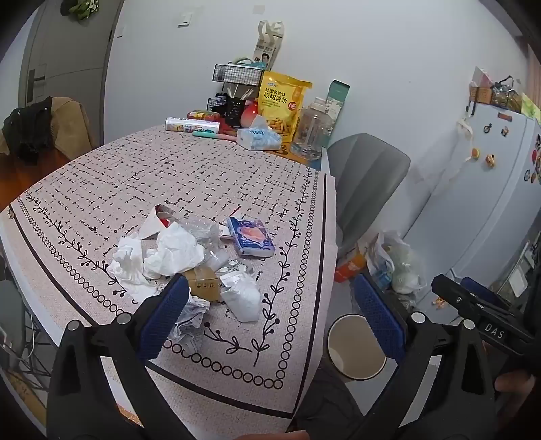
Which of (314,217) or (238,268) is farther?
(314,217)

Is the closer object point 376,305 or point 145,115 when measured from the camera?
point 376,305

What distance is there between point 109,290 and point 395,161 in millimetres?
971

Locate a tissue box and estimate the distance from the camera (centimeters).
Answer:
[259, 137], 63.6 centimeters

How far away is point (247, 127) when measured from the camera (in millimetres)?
827

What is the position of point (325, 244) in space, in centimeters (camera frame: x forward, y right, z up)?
(36.8, 10.1, -5.1)

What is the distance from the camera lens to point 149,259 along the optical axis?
19.2cm

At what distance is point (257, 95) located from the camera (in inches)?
34.59

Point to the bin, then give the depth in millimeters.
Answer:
(355,352), 648 millimeters

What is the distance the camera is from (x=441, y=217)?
0.855 m

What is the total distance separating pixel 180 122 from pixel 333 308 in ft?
3.984

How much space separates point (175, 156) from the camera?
49.5cm

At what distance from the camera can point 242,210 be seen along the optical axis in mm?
380

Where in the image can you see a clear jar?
(311, 132)

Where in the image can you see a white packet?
(245, 298)

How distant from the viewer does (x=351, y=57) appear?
773 millimetres

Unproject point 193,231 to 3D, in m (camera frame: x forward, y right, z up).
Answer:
(0.253, -0.098, -0.019)

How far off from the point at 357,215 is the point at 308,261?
0.638 metres

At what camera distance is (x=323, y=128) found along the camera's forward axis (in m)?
0.677

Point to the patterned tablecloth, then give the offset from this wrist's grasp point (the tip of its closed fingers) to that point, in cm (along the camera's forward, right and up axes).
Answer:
(169, 169), offset (30.2, -23.2, 14.4)

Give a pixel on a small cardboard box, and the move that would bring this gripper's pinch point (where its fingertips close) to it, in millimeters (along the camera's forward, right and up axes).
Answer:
[203,283], offset (60, -66, -30)

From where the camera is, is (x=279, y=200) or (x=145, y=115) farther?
(x=145, y=115)

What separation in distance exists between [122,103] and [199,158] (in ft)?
4.735
